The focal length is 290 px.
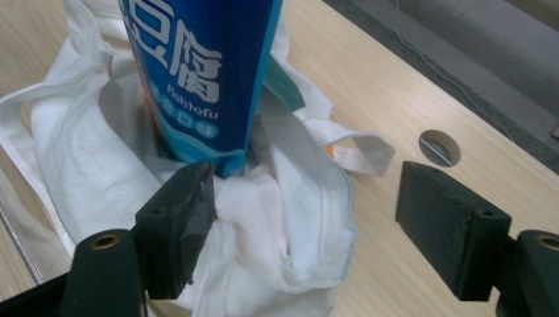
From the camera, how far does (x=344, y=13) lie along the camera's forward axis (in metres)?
1.312

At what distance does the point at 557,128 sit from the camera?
1099 millimetres

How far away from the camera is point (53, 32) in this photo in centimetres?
34.5

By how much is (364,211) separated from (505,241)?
208 millimetres

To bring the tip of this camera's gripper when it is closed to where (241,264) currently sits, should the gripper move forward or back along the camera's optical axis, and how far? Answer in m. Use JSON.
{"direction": "forward", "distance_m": 0.067}

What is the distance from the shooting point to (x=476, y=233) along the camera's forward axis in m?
0.066

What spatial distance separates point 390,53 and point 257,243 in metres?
0.320

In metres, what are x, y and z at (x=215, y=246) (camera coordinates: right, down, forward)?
(-0.039, 0.054, 0.175)

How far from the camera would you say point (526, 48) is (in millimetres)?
1342

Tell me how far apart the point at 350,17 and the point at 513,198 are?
122.0 centimetres

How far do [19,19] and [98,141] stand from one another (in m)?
0.307

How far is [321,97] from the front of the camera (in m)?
0.276

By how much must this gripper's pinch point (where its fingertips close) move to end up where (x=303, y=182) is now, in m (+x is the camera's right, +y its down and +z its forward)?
(0.010, 0.012, 0.107)

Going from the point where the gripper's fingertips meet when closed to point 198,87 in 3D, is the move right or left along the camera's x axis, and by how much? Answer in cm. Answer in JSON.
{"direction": "left", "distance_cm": 5.2}

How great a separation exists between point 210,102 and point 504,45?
1.683 meters

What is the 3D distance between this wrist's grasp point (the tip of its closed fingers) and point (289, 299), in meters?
0.094

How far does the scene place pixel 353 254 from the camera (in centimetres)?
24.9

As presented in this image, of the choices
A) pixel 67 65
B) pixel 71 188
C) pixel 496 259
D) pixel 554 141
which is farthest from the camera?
pixel 554 141

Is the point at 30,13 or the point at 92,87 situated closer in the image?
the point at 92,87

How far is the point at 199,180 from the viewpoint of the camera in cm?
8.6

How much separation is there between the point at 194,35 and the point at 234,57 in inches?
0.86

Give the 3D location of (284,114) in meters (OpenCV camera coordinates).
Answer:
(0.004, -0.036, 0.236)

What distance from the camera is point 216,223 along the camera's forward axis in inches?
7.46

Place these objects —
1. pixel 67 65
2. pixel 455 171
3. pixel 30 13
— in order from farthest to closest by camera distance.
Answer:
pixel 30 13 → pixel 455 171 → pixel 67 65

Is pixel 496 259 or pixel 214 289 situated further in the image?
pixel 214 289

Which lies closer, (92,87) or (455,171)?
(92,87)

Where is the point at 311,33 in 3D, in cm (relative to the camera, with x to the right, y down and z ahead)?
(4.5, -17.0, 39.0)
